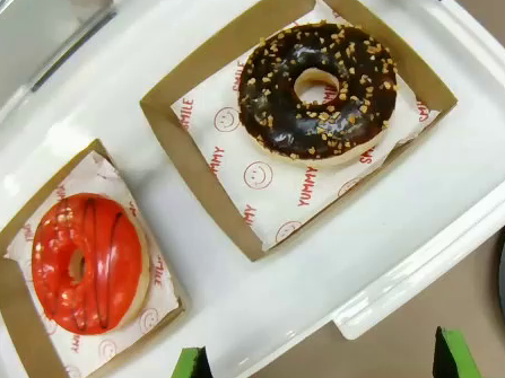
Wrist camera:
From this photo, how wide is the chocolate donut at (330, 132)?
About 3.5 in across.
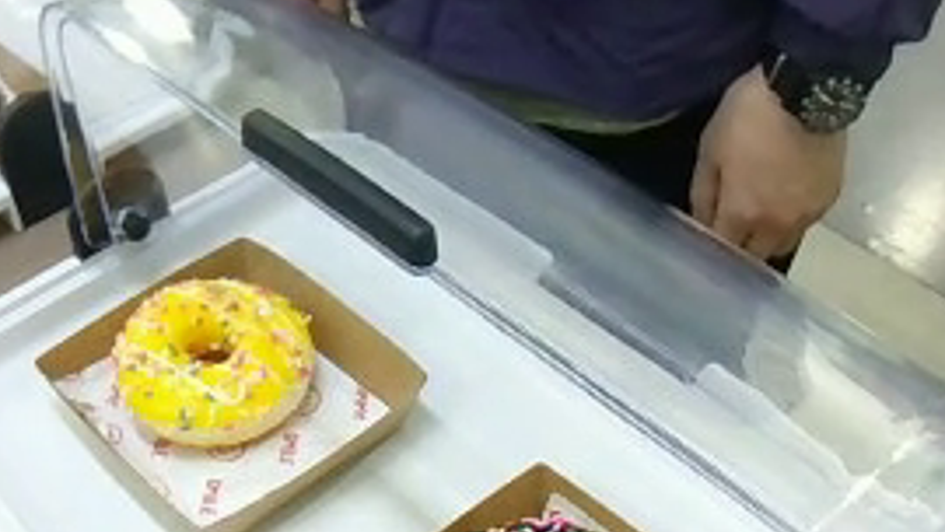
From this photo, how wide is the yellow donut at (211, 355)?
About 3.6 in across.
